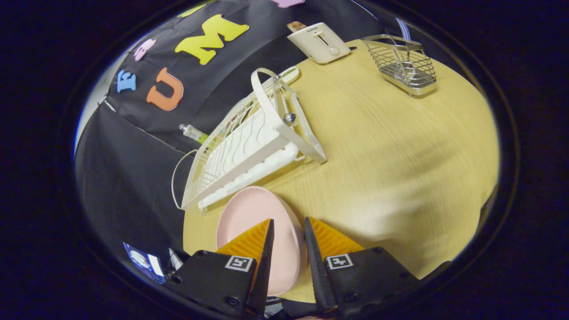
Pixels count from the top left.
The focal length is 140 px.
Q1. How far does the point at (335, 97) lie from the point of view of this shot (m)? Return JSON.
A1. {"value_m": 0.227}

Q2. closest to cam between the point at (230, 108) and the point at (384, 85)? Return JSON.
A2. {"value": "point at (384, 85)"}

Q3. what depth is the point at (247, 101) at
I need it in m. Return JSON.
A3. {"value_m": 0.305}

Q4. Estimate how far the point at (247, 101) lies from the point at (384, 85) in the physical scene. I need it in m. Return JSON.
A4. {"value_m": 0.299}

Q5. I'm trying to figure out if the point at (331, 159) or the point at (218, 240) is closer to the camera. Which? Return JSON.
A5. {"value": "point at (331, 159)"}

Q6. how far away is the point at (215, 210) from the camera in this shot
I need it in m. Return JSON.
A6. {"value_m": 0.331}

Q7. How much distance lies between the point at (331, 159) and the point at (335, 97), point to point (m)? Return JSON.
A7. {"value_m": 0.146}

